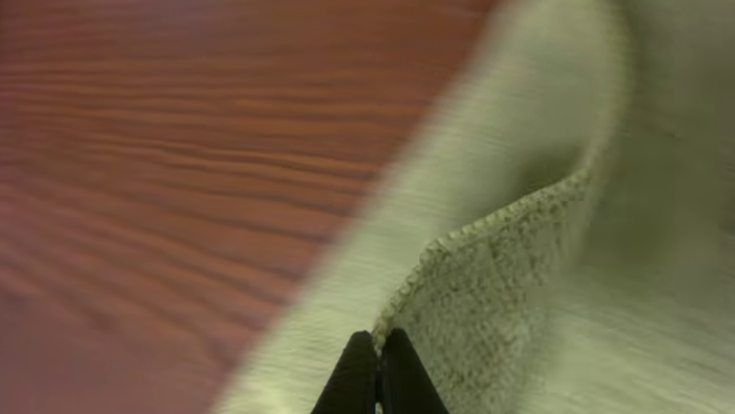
[request] Of the surface at column 243, row 378 and the surface at column 0, row 25, which one is farther from the camera?
[reply] the surface at column 0, row 25
[request] In terms of depth, which comes first from the camera: the surface at column 691, row 390 or the surface at column 107, row 151?
[reply] the surface at column 691, row 390
[request] Which is nearest the camera out of the surface at column 152, row 365 and the surface at column 348, row 410?
[reply] the surface at column 348, row 410
